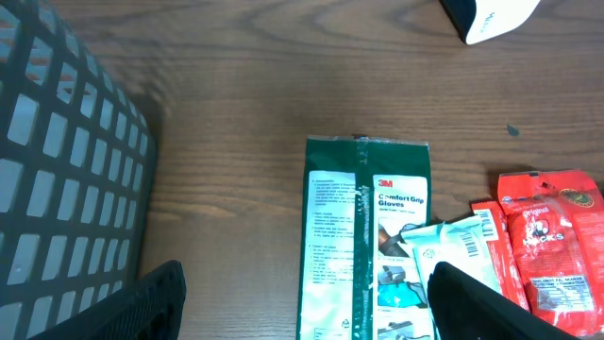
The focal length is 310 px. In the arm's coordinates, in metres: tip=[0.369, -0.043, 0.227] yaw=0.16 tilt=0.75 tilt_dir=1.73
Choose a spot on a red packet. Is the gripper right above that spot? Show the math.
Red packet: pixel (552, 202)
Spot straight below the gripper: (303, 266)
Gap right in the picture ≈ 0.248 m
Gap up in the picture ≈ 0.062 m
Picture right, in the arm's axes = (cos(yaw), sin(yaw)) = (cos(0.16), sin(0.16)) = (0.987, 0.159)
Picture up, in the arm's axes = (-sin(yaw), cos(yaw)) = (-0.159, 0.987)
Move = gap right × picture right + gap up × picture up = 0.248 × (0.987, 0.159) + 0.062 × (-0.159, 0.987) = (0.235, 0.101) m
Goal = tip + move = (0.369, -0.043) + (0.235, 0.101) = (0.604, 0.058) m
Distance to move = √(0.235² + 0.101²) = 0.256 m
Lined up (within 0.02 m)? 0.256 ≥ 0.02, so no
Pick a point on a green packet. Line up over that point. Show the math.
Green packet: pixel (368, 187)
Spot straight below the gripper: (303, 266)
Gap right in the picture ≈ 0.070 m
Gap up in the picture ≈ 0.082 m
Picture right, in the arm's axes = (cos(yaw), sin(yaw)) = (cos(0.16), sin(0.16)) = (0.987, 0.159)
Picture up, in the arm's axes = (-sin(yaw), cos(yaw)) = (-0.159, 0.987)
Move = gap right × picture right + gap up × picture up = 0.070 × (0.987, 0.159) + 0.082 × (-0.159, 0.987) = (0.056, 0.092) m
Goal = tip + move = (0.369, -0.043) + (0.056, 0.092) = (0.425, 0.049) m
Distance to move = √(0.056² + 0.092²) = 0.108 m
Already lined up (within 0.02 m)? 0.108 ≥ 0.02, so no
